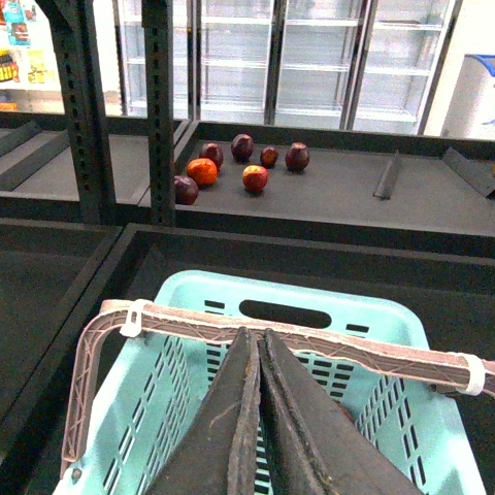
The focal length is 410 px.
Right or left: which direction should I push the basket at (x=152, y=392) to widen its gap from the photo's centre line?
left

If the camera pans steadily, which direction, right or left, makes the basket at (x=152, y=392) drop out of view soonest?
right

